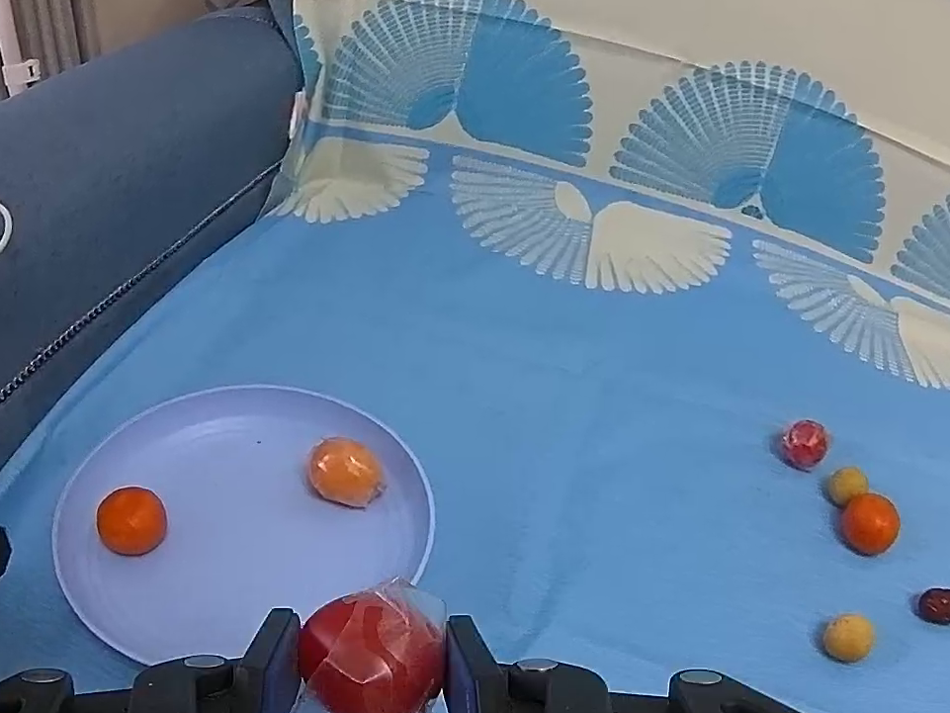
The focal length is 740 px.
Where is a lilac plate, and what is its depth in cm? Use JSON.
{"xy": [249, 546], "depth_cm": 38.5}
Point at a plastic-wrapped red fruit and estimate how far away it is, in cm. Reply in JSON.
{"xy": [370, 653], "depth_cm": 12.6}
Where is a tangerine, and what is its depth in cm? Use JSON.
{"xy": [870, 524], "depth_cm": 36.5}
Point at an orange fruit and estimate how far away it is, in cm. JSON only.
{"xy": [133, 524], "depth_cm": 36.5}
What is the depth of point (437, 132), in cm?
67.1
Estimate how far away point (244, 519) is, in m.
0.398
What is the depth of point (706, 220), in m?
0.627
